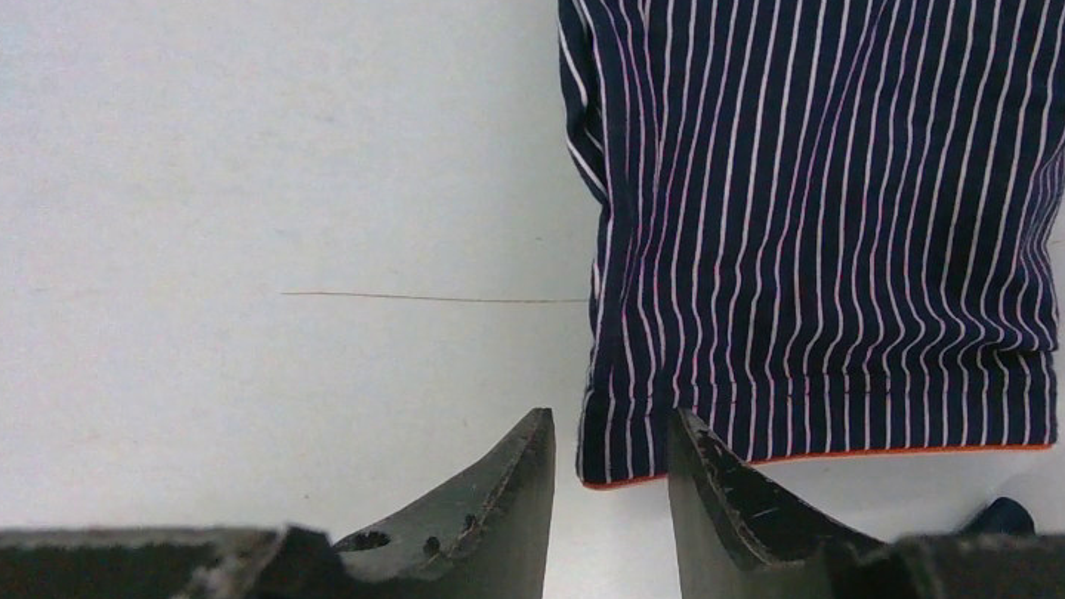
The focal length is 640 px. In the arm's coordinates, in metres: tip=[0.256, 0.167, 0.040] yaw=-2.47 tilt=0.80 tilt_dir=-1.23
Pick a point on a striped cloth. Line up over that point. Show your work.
Striped cloth: pixel (821, 135)
Where the gripper would land: (602, 416)
Gap right in the picture ≈ 0.065 m
Gap up in the picture ≈ 0.071 m
Picture right, in the arm's axes = (cos(yaw), sin(yaw)) = (cos(-2.47), sin(-2.47)) = (-0.783, -0.622)
Picture up, in the arm's axes = (-sin(yaw), cos(yaw)) = (0.622, -0.783)
Move = gap right * picture right + gap up * picture up = 0.065 * (-0.783, -0.622) + 0.071 * (0.622, -0.783) = (-0.007, -0.096) m
Target = tip + move = (0.256, 0.167) + (-0.007, -0.096) = (0.249, 0.071) m
Length of the move = sqrt((-0.007)^2 + (-0.096)^2) = 0.096 m
Already lined up (within 0.02 m)? 0.096 >= 0.02, so no
